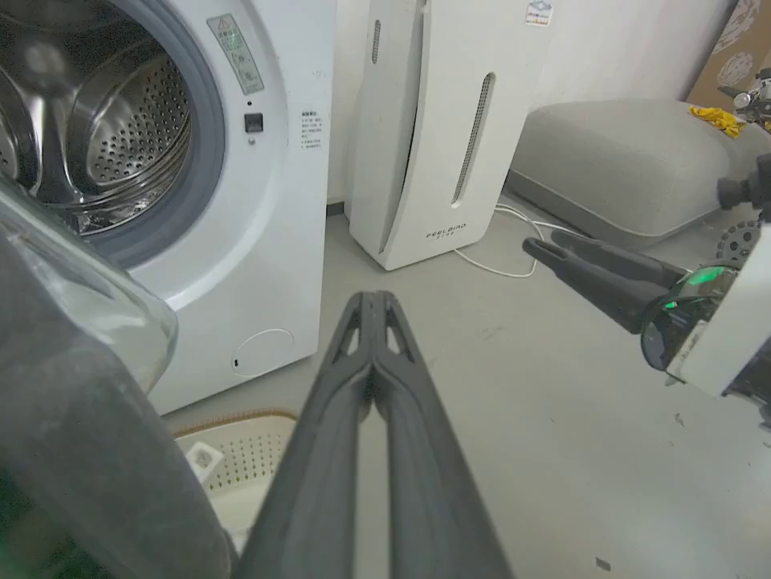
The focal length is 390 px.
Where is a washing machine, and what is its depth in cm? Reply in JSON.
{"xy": [140, 107], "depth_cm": 72.1}
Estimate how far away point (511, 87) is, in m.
0.88
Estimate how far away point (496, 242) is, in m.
1.26
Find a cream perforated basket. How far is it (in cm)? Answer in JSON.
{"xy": [246, 435], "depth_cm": 55.3}
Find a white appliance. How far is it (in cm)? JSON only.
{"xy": [458, 51], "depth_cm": 74.4}
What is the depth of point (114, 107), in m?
0.69
